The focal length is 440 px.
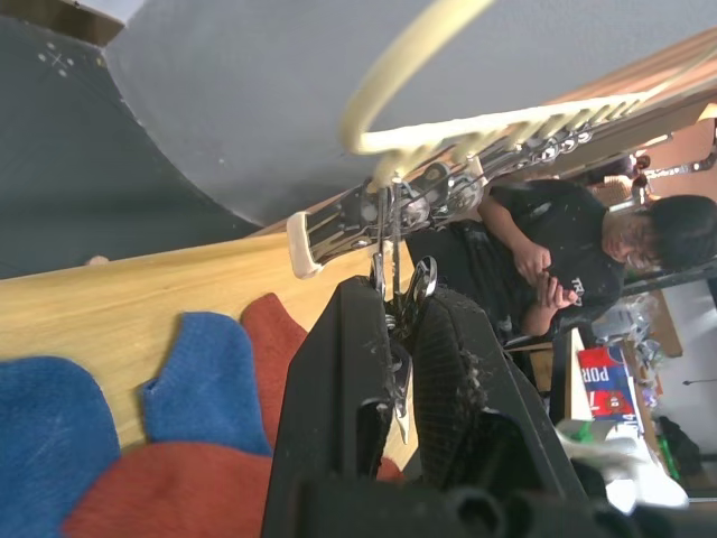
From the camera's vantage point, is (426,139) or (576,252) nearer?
(426,139)

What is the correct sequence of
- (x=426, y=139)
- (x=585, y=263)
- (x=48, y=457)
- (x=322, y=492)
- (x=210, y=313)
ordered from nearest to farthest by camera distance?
(x=322, y=492)
(x=426, y=139)
(x=48, y=457)
(x=210, y=313)
(x=585, y=263)

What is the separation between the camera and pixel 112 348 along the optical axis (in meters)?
0.268

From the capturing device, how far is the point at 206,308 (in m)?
0.324

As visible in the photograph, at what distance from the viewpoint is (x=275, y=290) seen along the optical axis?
378 mm

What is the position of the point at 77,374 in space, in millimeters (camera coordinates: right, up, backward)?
(-155, -57, -239)

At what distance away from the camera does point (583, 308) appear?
1.063 m

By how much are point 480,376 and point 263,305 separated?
30.8 cm

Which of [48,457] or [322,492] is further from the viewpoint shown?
[48,457]

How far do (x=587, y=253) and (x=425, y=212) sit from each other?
1067 mm

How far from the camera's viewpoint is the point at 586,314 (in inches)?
42.04

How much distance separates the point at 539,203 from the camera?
1.070 metres

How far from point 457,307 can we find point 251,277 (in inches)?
11.78

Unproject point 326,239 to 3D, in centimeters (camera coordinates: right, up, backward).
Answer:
(-0.9, 0.8, -11.3)

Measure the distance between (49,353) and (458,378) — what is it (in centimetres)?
25.9

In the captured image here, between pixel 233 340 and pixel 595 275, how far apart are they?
97.2cm

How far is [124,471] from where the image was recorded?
0.790 ft

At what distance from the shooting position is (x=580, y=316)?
1.070 meters

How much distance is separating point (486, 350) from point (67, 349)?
262 mm

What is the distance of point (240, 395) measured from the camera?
1.026 feet

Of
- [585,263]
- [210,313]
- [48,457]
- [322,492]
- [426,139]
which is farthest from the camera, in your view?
[585,263]

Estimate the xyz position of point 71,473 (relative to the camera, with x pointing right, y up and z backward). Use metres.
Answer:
(-0.148, -0.104, -0.222)

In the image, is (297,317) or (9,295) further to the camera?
(297,317)
